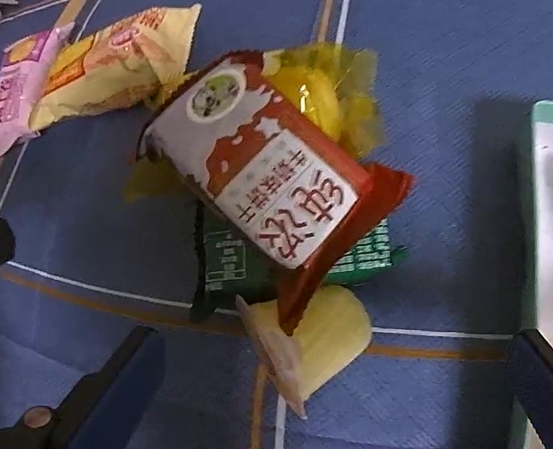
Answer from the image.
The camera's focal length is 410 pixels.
(1) I wonder if the surface at x=521, y=55 is further away from the camera than the surface at x=468, y=443.
Solution: yes
(2) 3 inches — is the surface at x=318, y=253 closer than that to the camera?
Solution: no
(3) Give an estimate of the distance between the surface at x=254, y=185 and the surface at x=318, y=253. Answer in inches.
Solution: Looks like 1.1 inches.
(4) In the actual world, the surface at x=288, y=94 is how far from the surface at x=468, y=443, in inches?
Solution: About 5.7 inches apart.
(5) closer one? the surface at x=288, y=94 / the surface at x=254, y=185
Solution: The surface at x=254, y=185 is closest.
